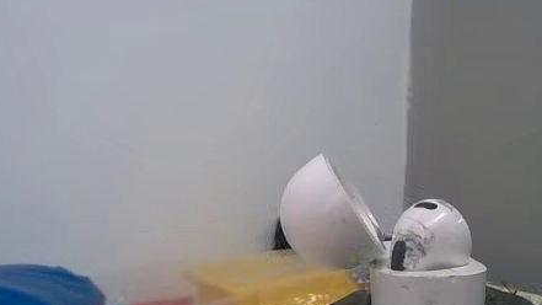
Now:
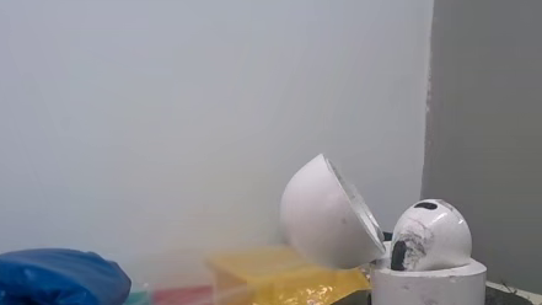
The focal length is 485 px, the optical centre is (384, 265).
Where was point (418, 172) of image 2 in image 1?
[401, 172]
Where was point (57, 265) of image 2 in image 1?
[21, 283]
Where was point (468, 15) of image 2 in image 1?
[448, 10]
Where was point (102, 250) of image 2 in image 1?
[72, 264]
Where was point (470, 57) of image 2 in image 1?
[450, 53]
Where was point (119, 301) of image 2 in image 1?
out of view
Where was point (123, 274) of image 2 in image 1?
[96, 289]
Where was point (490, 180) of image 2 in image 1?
[475, 178]
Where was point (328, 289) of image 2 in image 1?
[317, 298]
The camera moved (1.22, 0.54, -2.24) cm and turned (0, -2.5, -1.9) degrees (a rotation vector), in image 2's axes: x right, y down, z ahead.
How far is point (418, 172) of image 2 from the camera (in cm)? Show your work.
Match in image 1: (401, 172)
Lens distortion: small
Without the rotation = (401, 172) rotated by (0, 2.5, 1.9) degrees = (425, 173)
Parallax in x = 425 - 418 = 7 px, too small to triangulate
Estimated depth ≈ 93.0 cm
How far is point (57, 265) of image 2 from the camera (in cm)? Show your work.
Match in image 1: (21, 283)
Lens distortion: small
Without the rotation = (21, 283) rotated by (0, 2.5, 1.9) degrees = (53, 271)
Parallax in y = 271 - 265 = 6 px, too small to triangulate
Estimated depth ≈ 40.0 cm
